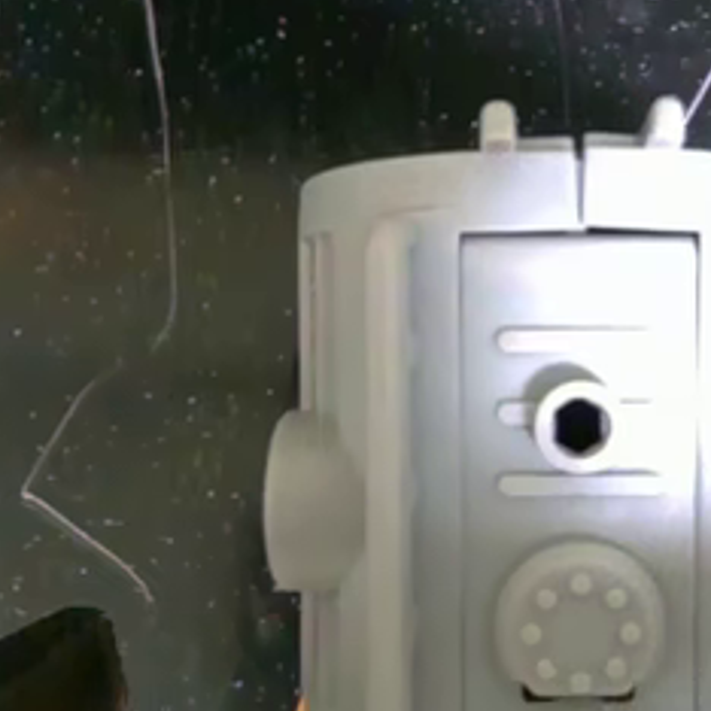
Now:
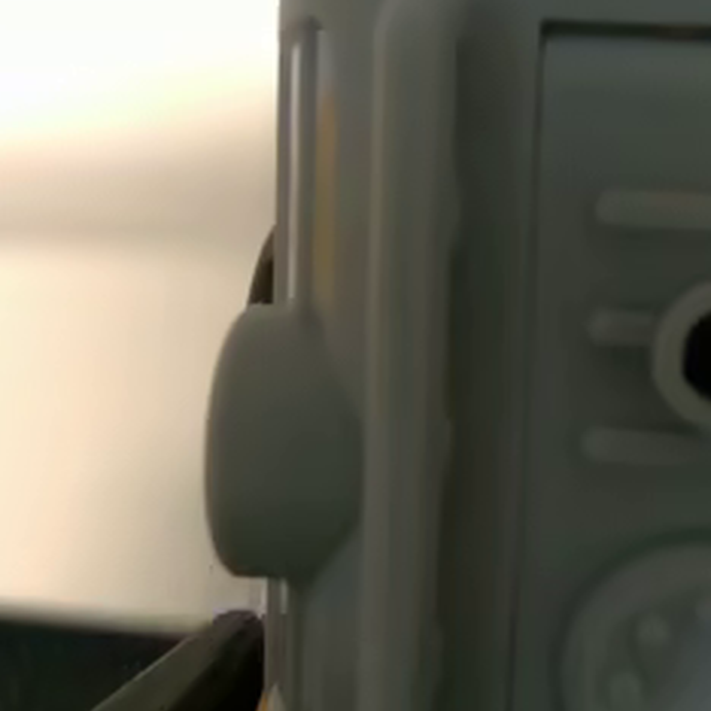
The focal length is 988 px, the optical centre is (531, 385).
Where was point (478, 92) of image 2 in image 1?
moved
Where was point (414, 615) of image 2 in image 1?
moved
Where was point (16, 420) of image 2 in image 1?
out of view
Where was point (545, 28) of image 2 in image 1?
moved
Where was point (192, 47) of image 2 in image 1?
out of view
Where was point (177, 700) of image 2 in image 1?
on the gripper
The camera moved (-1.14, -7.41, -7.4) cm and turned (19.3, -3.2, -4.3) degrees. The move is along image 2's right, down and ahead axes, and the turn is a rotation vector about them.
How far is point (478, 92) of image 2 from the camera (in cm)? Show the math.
Match in image 1: it moved, so can't triangulate
Depth by eye ≈ 5.6 cm
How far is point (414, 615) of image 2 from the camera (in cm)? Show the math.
Match in image 1: it moved, so can't triangulate
Depth by eye ≈ 5.9 cm
